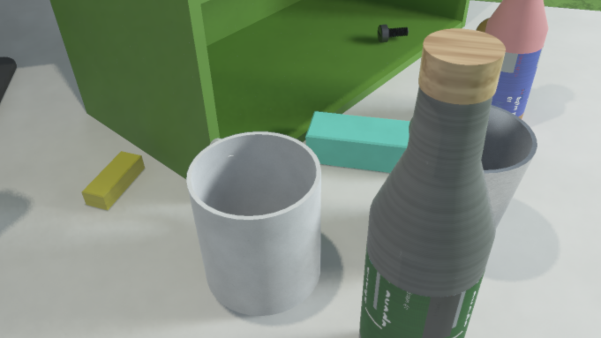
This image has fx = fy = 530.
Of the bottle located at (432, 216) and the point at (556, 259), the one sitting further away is the point at (556, 259).
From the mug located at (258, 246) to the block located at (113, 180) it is 20.3 centimetres.
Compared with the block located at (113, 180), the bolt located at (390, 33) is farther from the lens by 20.1 centimetres.
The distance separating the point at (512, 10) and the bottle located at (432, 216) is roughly 31.2 centimetres.
